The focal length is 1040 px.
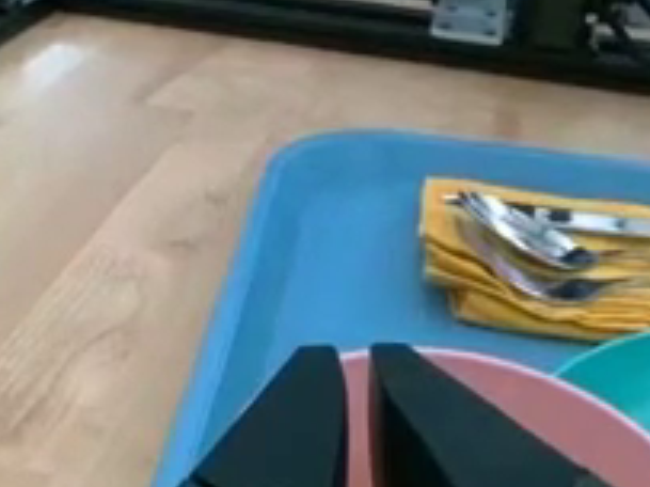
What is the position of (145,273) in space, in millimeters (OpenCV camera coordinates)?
(-78, 13, 443)

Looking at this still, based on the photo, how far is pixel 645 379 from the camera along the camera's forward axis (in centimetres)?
37.7

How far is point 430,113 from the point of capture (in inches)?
25.20

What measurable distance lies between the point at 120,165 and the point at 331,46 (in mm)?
247

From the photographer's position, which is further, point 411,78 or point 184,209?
point 411,78

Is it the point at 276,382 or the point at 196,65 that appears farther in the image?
the point at 196,65

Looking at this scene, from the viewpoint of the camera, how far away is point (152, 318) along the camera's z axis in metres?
0.414

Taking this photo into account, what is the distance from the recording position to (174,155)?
0.546 metres

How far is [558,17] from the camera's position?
725 millimetres

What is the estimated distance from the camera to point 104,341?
39.8cm

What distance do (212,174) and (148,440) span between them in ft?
0.679

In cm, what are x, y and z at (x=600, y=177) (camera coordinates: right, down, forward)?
(14.2, -3.5, 55.2)

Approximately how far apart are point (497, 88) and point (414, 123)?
93 millimetres

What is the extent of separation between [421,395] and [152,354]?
310 mm

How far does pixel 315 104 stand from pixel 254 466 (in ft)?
1.848

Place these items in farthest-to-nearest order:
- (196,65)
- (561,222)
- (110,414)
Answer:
(196,65), (561,222), (110,414)

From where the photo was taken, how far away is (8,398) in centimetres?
36.1

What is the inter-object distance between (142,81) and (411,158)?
0.617 ft

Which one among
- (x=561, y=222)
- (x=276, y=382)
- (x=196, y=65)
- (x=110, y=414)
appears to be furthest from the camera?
(x=196, y=65)

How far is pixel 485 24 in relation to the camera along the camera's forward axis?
0.738m

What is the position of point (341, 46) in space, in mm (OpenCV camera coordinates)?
(10, -139, 728)

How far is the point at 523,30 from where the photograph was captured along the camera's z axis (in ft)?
2.414

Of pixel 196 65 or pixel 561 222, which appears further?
pixel 196 65
